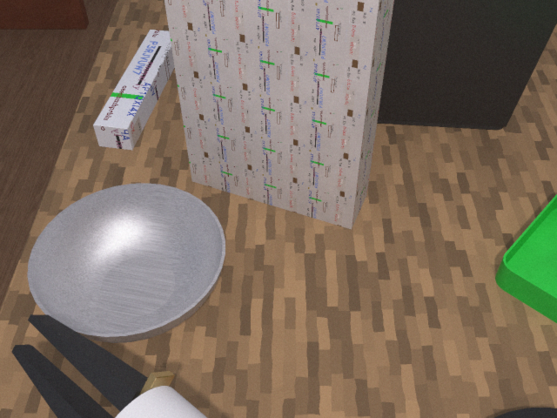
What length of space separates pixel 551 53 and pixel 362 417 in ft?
2.097

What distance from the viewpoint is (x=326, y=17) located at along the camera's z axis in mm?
506

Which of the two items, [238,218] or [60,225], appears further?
[238,218]

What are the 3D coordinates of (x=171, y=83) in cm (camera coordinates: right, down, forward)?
(-14.8, -17.5, 86.1)

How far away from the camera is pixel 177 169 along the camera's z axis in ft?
2.435

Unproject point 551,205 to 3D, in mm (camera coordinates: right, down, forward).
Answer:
(293, -3, 665)

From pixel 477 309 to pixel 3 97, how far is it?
1.881m

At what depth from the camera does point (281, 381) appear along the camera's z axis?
1.817 ft

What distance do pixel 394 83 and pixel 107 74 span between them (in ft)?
1.341

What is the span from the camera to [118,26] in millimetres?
962

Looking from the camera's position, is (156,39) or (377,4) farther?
(156,39)

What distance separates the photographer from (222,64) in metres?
0.585

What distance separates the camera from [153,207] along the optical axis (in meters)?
0.654

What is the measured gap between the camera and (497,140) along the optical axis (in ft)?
2.538

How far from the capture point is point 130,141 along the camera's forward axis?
756 mm

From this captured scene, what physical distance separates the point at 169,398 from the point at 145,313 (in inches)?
8.22

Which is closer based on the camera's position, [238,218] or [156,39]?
[238,218]
